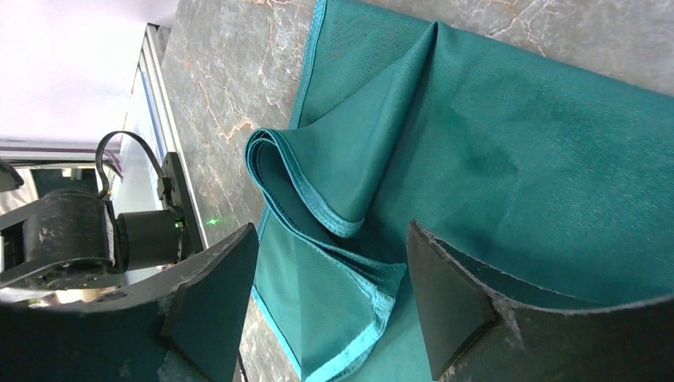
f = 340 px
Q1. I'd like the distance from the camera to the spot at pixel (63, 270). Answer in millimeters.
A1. 293

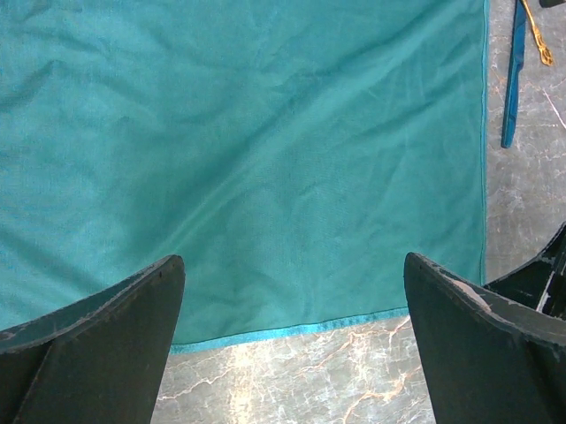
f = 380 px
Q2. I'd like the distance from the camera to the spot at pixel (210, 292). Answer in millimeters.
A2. 315

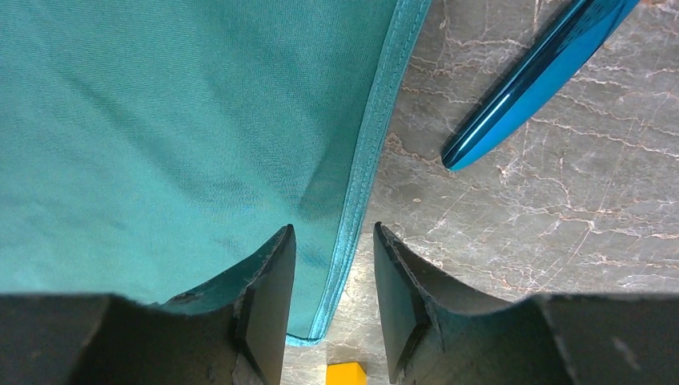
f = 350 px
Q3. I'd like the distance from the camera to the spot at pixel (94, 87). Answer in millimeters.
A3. 127

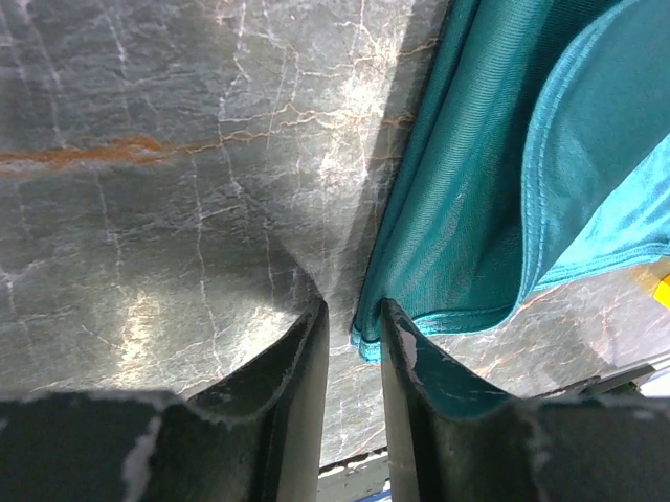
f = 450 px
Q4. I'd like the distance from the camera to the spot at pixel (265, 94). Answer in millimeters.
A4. 95

